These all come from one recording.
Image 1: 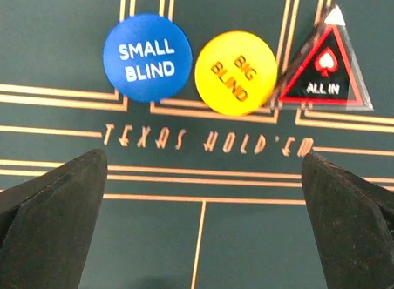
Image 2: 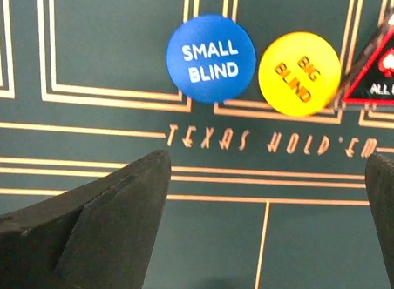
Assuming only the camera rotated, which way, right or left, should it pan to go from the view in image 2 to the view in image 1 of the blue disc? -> right
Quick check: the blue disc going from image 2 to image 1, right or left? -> left
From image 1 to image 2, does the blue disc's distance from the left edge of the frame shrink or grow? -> grow
